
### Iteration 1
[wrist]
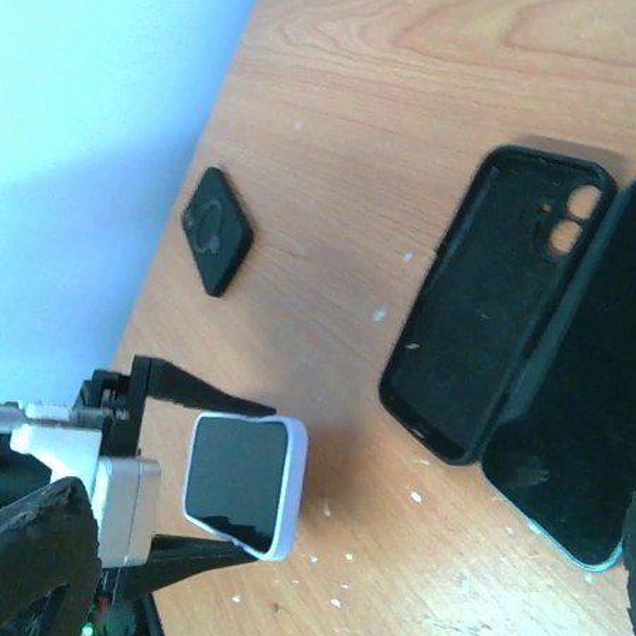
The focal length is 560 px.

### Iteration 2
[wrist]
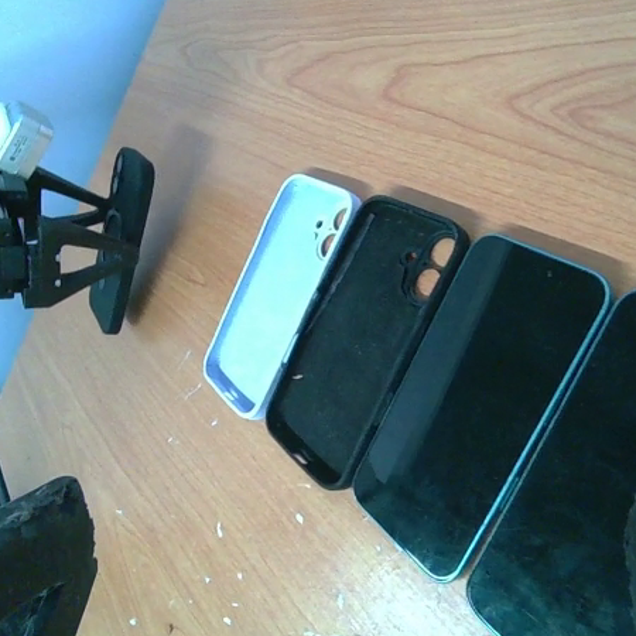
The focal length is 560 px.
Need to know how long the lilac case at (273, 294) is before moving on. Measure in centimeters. approximately 15 cm
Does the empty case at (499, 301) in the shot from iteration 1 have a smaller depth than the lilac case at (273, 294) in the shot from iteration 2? yes
